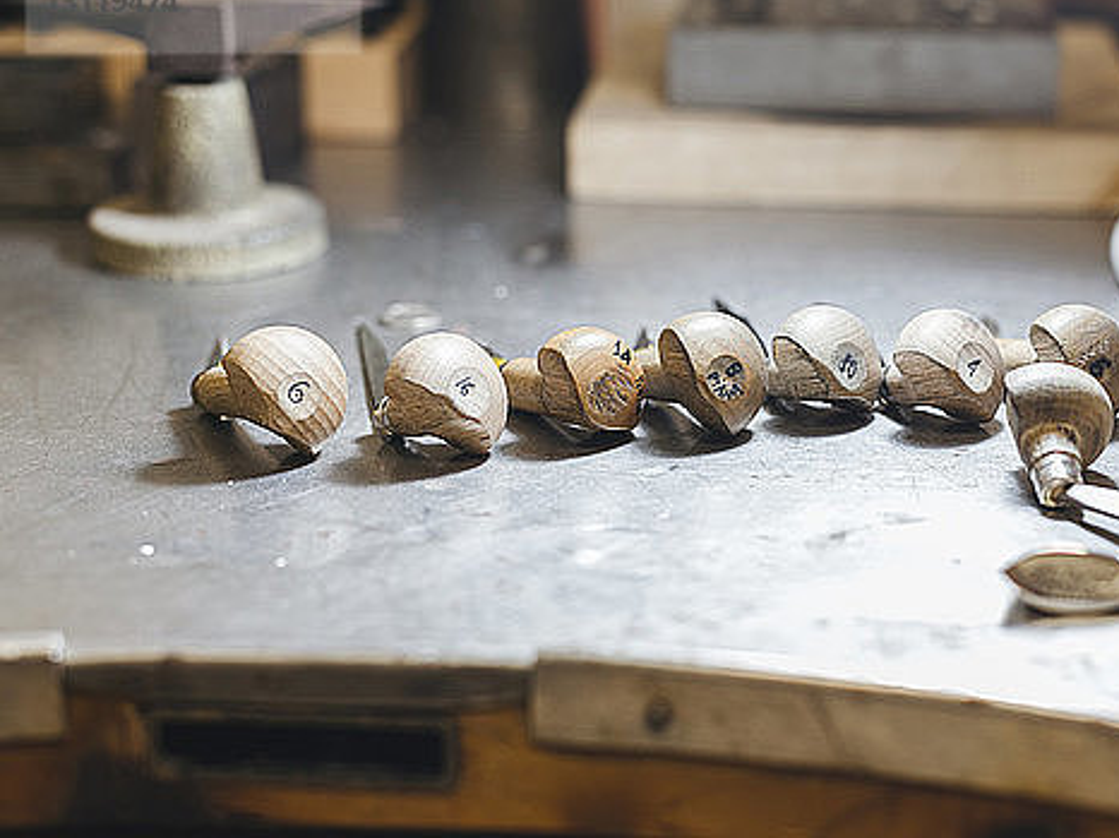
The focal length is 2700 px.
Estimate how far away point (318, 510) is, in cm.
65.0
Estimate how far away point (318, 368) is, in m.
0.673
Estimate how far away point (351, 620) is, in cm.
59.7
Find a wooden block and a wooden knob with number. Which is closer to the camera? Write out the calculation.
Wooden block: pixel (870, 152), depth ≈ 91.9 cm
Wooden knob with number: pixel (279, 385), depth ≈ 66.6 cm
Comparison: 66.6 < 91.9
Closer to the camera: wooden knob with number
